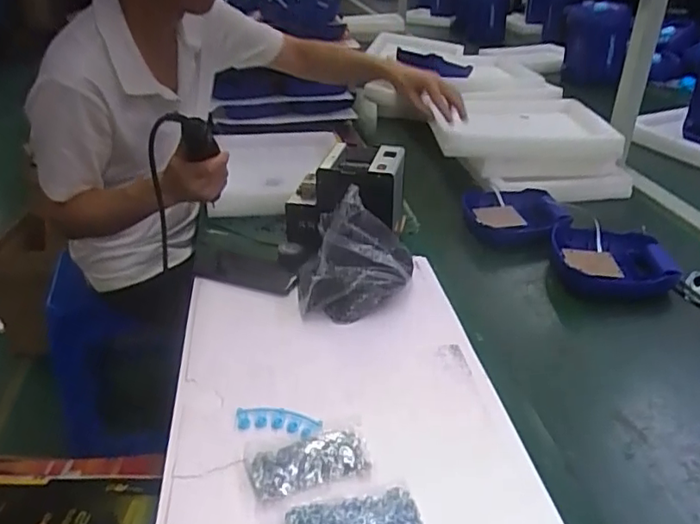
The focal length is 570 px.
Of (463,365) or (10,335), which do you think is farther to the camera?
(10,335)

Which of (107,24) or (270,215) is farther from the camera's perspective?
(270,215)

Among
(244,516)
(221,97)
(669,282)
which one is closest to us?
(244,516)

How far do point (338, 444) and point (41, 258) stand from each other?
1551mm

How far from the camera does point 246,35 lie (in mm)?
1046

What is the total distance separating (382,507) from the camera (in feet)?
1.747

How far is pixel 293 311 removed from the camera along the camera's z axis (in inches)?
32.35

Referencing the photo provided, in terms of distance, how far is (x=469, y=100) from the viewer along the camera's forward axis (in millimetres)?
1387

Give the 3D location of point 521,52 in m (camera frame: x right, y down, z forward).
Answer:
(0.592, -0.726, 1.973)

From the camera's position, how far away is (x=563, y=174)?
3.749 ft

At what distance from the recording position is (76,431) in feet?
4.552

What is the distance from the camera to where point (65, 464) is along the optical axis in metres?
1.065

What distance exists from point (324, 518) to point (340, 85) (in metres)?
1.013

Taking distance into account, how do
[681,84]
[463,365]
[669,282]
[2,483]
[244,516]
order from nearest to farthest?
[244,516] → [463,365] → [669,282] → [2,483] → [681,84]

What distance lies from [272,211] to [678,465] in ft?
2.457

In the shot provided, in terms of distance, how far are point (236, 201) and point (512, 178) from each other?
1.835 ft

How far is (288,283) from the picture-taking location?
2.874 feet

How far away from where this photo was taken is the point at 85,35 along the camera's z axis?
88.3cm

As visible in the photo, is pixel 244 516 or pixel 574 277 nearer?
pixel 244 516

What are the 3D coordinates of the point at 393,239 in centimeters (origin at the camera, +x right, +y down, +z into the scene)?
(6.5, -3.4, 84.7)

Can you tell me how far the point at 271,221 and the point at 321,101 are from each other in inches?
17.97

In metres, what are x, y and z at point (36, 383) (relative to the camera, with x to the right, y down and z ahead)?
(-1.013, 0.392, 1.845)

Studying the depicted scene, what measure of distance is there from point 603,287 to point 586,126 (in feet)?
1.459
